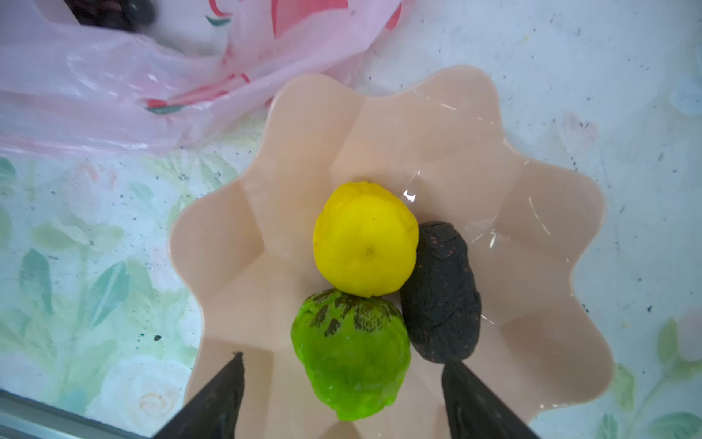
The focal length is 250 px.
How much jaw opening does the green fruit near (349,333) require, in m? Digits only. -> 0.058
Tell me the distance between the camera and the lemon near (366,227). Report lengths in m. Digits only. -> 0.128
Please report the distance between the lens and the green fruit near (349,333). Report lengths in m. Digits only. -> 0.127
